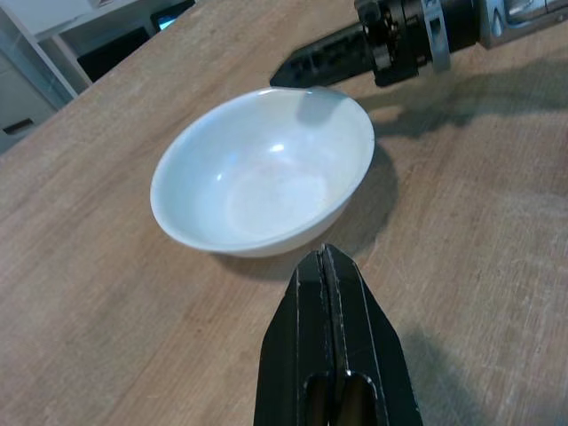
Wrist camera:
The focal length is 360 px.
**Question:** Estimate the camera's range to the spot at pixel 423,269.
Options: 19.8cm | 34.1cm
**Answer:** 19.8cm

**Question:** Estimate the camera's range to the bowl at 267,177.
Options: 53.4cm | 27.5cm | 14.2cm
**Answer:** 27.5cm

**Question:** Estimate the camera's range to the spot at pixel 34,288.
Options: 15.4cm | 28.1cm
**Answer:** 28.1cm

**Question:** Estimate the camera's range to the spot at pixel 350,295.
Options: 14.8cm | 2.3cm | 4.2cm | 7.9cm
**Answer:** 7.9cm

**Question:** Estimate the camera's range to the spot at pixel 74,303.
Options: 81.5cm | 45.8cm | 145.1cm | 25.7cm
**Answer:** 25.7cm

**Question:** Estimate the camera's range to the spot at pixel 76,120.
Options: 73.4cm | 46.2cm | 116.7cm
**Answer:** 46.2cm

